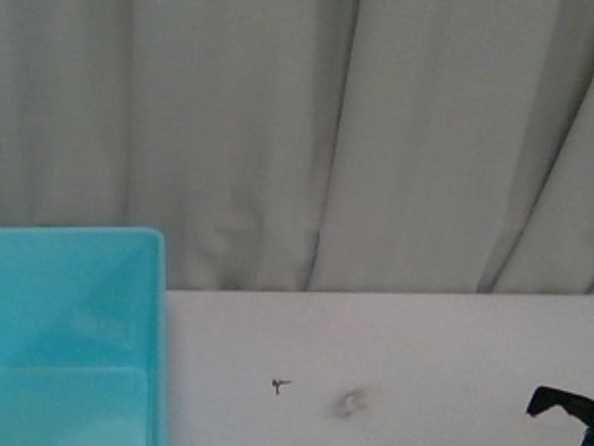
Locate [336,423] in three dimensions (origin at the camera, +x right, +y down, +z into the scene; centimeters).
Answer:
(2.3, 12.4, 49.0)

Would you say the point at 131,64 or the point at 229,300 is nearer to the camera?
the point at 131,64

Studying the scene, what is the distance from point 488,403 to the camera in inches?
20.61

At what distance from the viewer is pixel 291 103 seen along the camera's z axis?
1.679ft

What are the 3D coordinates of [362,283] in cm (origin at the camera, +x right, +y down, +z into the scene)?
(4.8, 4.6, 61.3)

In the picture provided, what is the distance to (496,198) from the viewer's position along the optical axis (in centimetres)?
57.9

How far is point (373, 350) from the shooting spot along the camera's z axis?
0.564m

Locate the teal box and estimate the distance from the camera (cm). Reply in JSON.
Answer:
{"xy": [34, 352], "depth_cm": 49.1}

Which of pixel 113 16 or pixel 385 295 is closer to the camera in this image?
pixel 113 16

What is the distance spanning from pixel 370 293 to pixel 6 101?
30.7 cm

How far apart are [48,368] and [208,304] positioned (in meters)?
0.140

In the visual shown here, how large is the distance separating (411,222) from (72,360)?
25.7 cm

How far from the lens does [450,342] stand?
581mm

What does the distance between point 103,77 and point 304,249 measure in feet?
0.635

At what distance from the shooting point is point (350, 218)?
57.1 centimetres

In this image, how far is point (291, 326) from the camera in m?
0.579

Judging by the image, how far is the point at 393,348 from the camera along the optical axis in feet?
1.857
